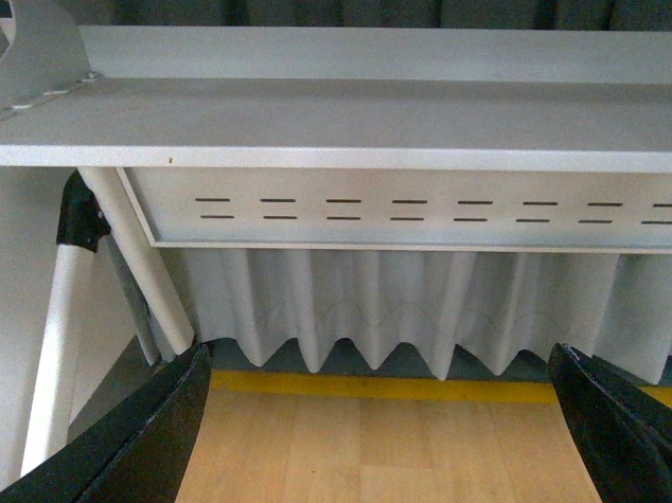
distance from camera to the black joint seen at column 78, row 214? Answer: Approximately 49.4cm
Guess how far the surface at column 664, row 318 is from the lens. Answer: Approximately 63.6cm
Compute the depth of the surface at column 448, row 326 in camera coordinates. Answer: Approximately 71.1cm
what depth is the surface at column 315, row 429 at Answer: Approximately 71.2cm
